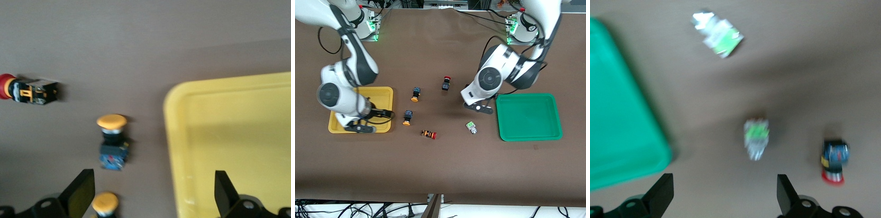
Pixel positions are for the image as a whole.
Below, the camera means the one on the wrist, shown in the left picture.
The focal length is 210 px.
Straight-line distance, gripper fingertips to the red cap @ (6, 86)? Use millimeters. 258
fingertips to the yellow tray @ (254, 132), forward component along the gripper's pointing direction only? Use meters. 0.125
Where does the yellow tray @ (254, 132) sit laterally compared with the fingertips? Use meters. right: 0.130
